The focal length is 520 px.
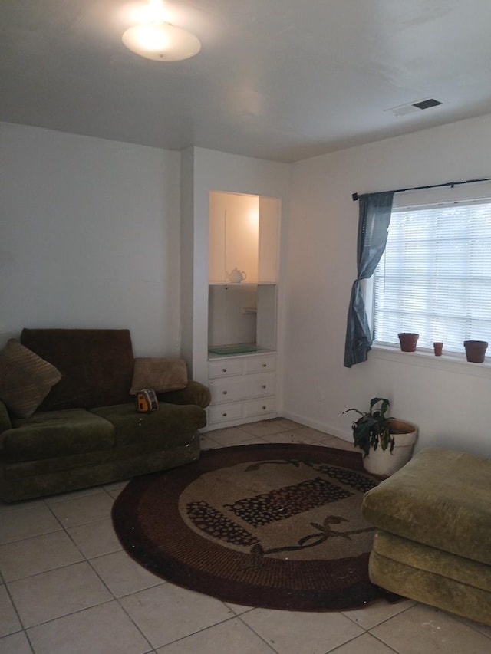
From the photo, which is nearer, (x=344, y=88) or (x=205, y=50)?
(x=205, y=50)

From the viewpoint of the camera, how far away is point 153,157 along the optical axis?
4.42 m

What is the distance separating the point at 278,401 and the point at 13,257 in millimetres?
2715

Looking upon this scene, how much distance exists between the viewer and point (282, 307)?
502 cm

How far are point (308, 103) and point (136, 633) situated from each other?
2.93 meters

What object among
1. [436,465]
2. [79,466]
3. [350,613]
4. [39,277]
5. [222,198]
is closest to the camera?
[350,613]

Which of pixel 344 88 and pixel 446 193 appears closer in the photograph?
pixel 344 88

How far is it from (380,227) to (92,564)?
3.03 m

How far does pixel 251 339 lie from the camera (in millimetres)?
5445

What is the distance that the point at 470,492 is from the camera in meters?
2.41

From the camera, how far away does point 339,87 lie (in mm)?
2869

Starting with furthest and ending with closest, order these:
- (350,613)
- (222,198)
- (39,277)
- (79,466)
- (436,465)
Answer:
1. (222,198)
2. (39,277)
3. (79,466)
4. (436,465)
5. (350,613)

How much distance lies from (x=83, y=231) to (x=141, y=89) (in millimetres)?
1494

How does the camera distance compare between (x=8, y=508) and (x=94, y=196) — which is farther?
(x=94, y=196)

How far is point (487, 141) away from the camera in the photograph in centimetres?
336

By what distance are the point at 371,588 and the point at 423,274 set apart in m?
2.29

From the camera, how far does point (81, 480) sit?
10.9 ft

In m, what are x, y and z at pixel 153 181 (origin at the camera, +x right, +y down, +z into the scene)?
(-0.79, -1.26, 4.45)

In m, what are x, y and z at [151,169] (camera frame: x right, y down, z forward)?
(-0.81, -1.36, 4.43)

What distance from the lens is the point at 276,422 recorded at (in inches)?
196

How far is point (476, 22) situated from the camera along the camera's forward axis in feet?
7.05

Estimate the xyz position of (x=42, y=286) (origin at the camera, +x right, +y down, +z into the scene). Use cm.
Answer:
(-157, -31, 399)

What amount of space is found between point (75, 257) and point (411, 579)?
3248 millimetres
